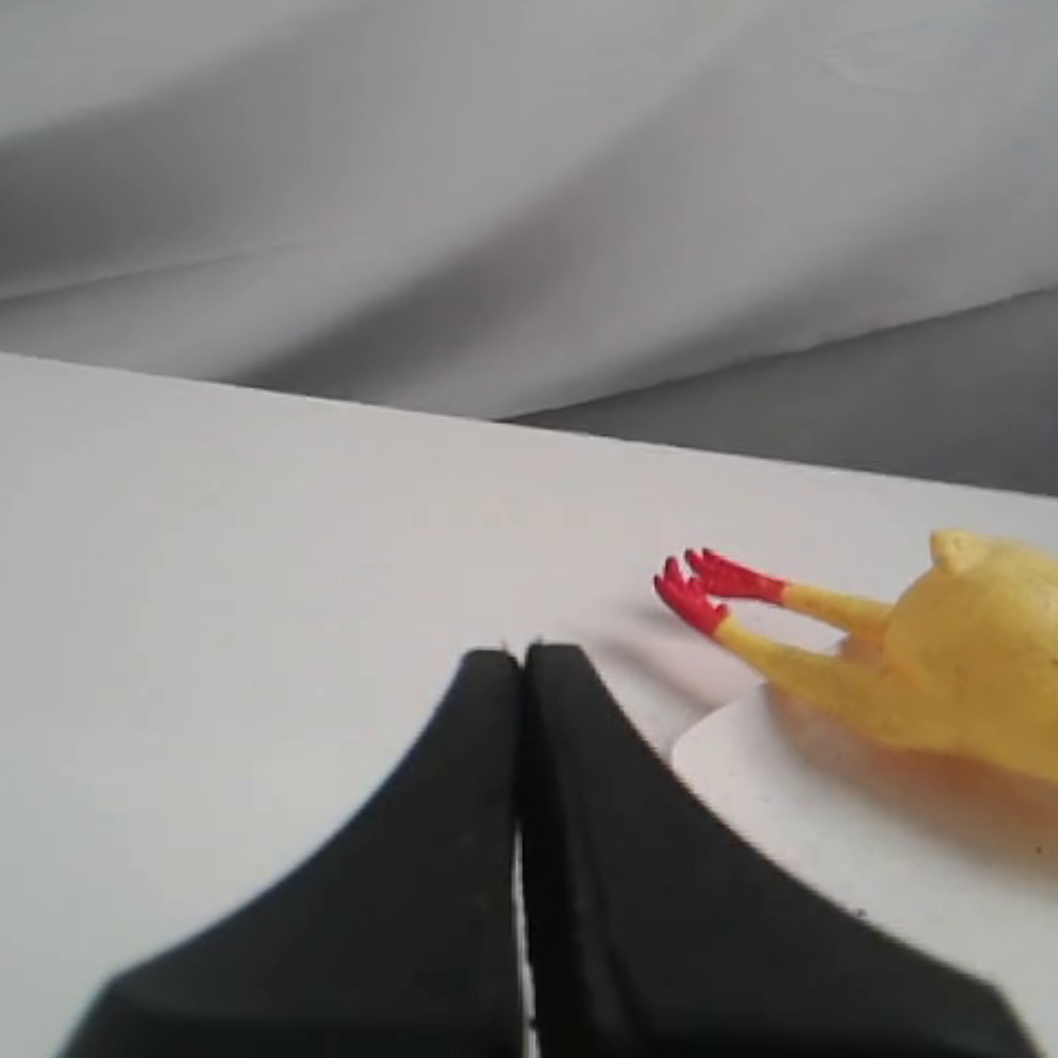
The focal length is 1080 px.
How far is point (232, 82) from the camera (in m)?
0.803
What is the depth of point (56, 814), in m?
0.370
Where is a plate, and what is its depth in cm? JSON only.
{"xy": [849, 827], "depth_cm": 39.5}
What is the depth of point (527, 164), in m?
0.809
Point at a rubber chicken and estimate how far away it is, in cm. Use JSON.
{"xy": [1048, 673], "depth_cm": 37.2}
